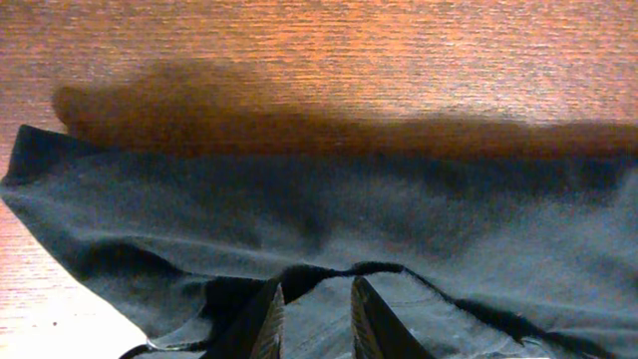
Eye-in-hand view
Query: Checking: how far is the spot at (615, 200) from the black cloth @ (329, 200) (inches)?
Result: About 4.2 in
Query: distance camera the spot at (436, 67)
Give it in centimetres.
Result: About 10.8 cm
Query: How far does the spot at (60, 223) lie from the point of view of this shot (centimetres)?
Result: About 11.3 cm
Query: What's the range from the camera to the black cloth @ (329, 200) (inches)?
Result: About 4.7 in
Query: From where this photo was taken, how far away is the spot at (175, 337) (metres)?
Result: About 0.139 m
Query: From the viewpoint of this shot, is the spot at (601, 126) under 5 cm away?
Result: No
